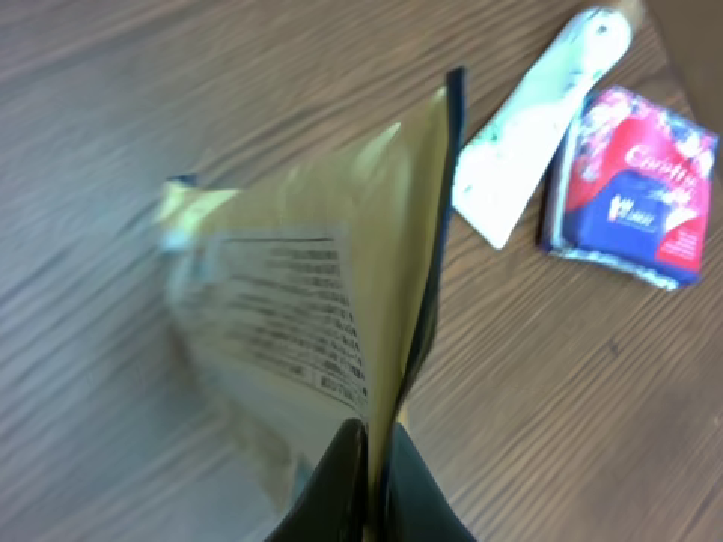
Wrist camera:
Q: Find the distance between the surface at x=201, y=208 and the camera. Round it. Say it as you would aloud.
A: twenty-nine centimetres
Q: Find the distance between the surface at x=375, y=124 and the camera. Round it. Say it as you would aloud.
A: thirty-three centimetres
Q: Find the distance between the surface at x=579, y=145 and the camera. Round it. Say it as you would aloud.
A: thirty-five centimetres
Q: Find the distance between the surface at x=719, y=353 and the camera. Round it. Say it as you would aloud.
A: forty-six centimetres
